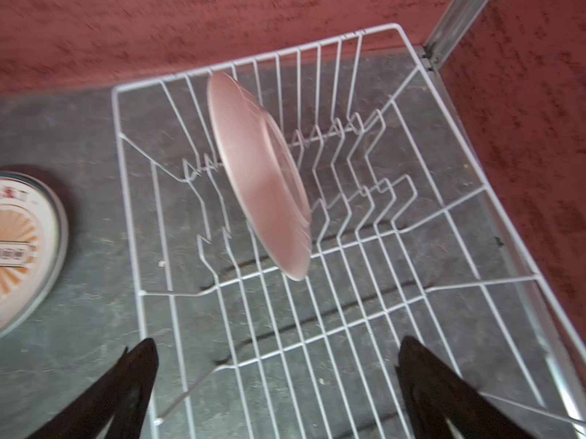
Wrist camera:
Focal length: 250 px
distance from the surface at (106, 280) to the surface at (438, 238) is roughly 43.4 cm
Looking at the surface at (106, 280) and the surface at (169, 143), the camera sits closer to the surface at (106, 280).
The distance between the lens and the surface at (6, 385) is 25.0 cm.
The surface at (438, 238) appears at a camera distance of 35.1 cm.
The range from the camera to the surface at (534, 13) is 34.5 cm.
